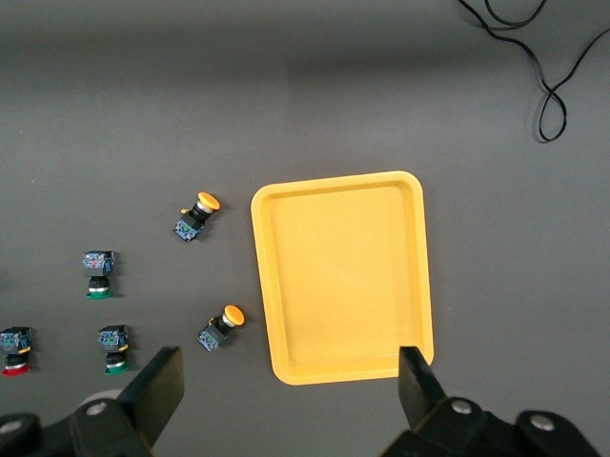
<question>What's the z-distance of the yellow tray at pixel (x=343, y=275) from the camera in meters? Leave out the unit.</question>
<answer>0.613</answer>
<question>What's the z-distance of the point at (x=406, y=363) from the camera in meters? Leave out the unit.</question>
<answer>0.135</answer>
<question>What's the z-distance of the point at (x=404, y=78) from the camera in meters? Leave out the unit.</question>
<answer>0.571</answer>
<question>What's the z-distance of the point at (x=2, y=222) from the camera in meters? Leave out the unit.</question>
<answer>0.635</answer>
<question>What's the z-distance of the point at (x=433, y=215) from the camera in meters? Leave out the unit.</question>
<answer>0.596</answer>
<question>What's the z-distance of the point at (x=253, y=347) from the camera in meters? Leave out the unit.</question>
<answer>0.641</answer>
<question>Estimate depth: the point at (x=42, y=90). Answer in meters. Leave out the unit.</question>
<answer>0.602</answer>
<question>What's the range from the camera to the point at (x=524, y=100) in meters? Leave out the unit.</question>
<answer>0.566</answer>
